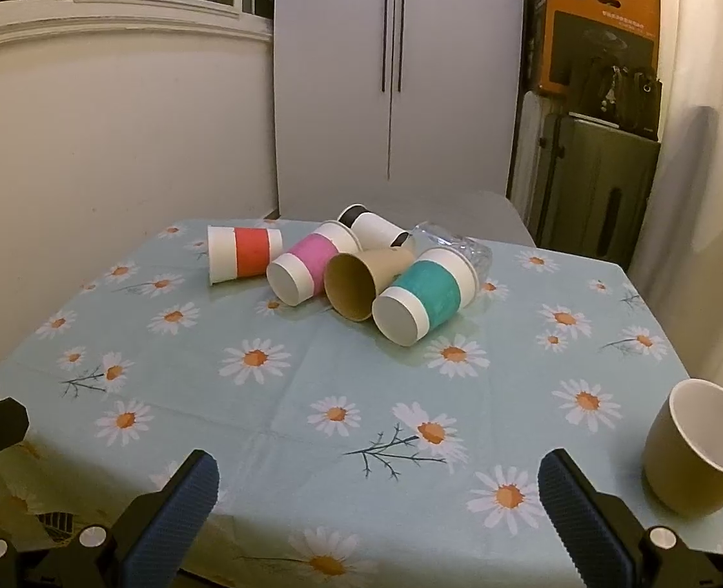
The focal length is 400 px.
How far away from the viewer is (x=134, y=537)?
61 mm

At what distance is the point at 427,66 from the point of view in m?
1.37

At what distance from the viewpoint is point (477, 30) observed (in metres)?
1.25

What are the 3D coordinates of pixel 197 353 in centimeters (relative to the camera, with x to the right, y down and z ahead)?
(-16.0, 5.4, 36.1)

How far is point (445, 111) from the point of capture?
1.44 m

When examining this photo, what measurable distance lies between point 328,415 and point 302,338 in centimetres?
10.5

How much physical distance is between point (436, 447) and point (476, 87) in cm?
149.3

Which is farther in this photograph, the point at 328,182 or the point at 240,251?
the point at 328,182

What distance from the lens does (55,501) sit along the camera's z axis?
0.933ft

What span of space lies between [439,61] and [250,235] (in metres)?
1.30

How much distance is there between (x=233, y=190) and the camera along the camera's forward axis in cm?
143.9

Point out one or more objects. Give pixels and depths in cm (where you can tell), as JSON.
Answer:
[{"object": "red-banded cup", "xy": [241, 253], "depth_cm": 45.4}, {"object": "teal-banded cup", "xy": [425, 298], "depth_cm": 35.0}, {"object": "black-and-white cup", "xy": [374, 227], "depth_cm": 47.9}, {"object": "olive mug", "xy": [703, 457], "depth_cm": 16.1}, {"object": "plain brown cup", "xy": [364, 283]}, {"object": "light blue daisy cloth", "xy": [354, 369], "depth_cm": 34.2}]

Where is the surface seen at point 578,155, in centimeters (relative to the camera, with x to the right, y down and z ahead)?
(61.3, -41.8, 97.3)

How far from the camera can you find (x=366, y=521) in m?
0.21

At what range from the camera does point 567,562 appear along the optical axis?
0.585ft

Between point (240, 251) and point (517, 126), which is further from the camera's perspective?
point (517, 126)

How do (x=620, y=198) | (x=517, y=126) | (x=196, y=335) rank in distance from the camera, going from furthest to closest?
(x=517, y=126) > (x=620, y=198) > (x=196, y=335)

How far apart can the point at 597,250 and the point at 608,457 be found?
102.0cm
